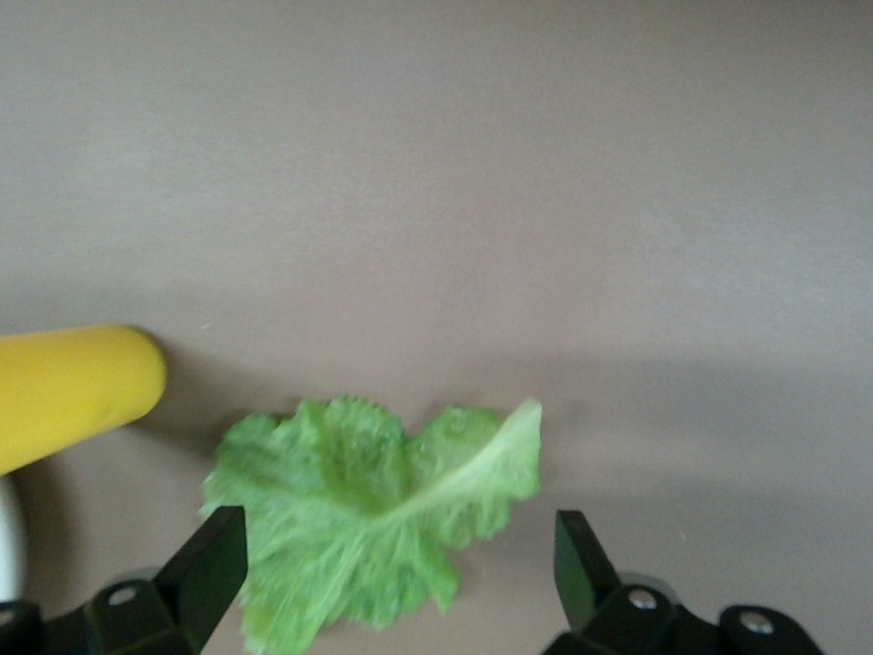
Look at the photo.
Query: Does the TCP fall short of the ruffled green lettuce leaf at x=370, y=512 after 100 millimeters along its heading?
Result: no
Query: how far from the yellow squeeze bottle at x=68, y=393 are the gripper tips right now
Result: About 13.2 centimeters straight-line.
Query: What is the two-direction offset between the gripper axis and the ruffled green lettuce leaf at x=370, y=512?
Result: The sideways and vertical offset from the gripper's axis to the ruffled green lettuce leaf at x=370, y=512 is 1.9 centimeters to the left and 2.8 centimeters down.
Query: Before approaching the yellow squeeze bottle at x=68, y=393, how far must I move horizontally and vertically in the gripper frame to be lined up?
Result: The sideways and vertical offset from the gripper's axis to the yellow squeeze bottle at x=68, y=393 is 12.4 centimeters to the left and 3.3 centimeters up.
